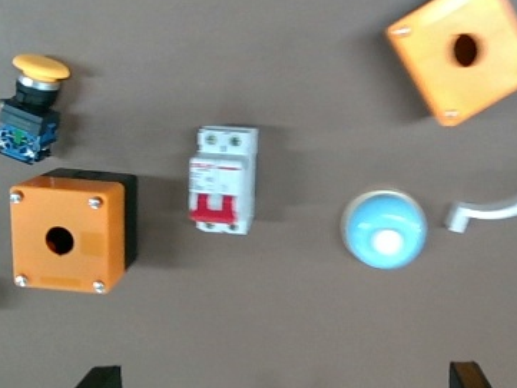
The blue ball at column 384, row 226 measures 0.06 m across.
Straight-line distance, the orange box at column 464, row 47 to the blue ball at column 384, row 226: 0.14 m.
